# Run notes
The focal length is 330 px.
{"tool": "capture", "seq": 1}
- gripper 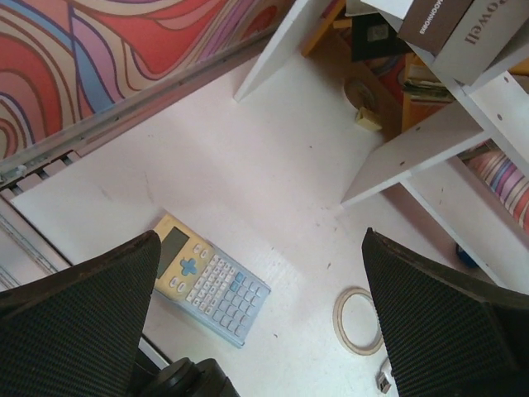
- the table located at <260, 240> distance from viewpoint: 44 cm
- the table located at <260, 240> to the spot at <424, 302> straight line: 36 cm
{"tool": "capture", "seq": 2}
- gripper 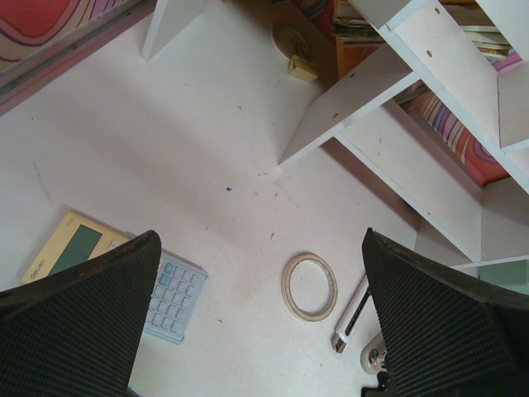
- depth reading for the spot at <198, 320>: 37 cm
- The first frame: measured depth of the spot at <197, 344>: 36 cm
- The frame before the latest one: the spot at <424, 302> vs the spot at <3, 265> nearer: the spot at <424, 302>
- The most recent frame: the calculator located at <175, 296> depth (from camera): 35 cm
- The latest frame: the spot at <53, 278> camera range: 9 cm
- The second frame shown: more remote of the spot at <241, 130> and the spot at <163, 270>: the spot at <241, 130>
